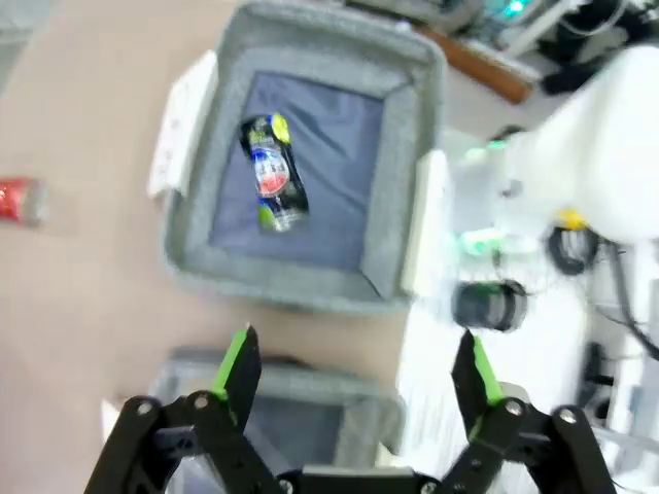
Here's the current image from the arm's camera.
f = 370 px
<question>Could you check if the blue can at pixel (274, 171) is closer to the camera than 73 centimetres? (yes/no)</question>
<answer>Yes</answer>
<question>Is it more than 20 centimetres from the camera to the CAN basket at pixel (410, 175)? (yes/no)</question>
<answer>Yes</answer>
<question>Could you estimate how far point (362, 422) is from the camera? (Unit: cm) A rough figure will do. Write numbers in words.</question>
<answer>Thirty-seven centimetres</answer>
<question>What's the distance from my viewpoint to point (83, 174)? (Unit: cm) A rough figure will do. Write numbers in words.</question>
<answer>Thirty-five centimetres</answer>
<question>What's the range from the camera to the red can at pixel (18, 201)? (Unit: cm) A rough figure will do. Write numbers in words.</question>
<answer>Twenty-nine centimetres</answer>
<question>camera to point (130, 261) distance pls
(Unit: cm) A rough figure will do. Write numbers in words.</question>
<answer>Thirty-five centimetres</answer>
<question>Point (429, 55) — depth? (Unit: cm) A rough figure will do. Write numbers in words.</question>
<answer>Thirty-four centimetres</answer>
